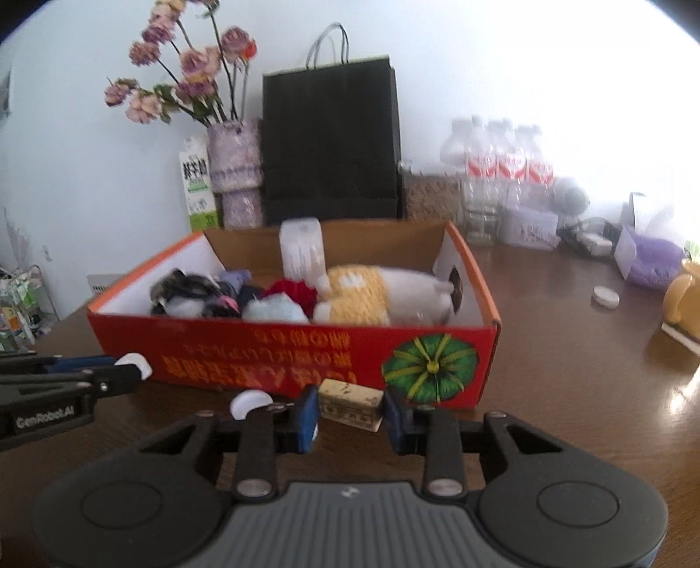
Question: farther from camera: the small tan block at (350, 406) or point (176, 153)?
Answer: My answer is point (176, 153).

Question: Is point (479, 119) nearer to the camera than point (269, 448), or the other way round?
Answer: It's point (269, 448).

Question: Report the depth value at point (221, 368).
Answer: Its depth is about 21.9 cm.

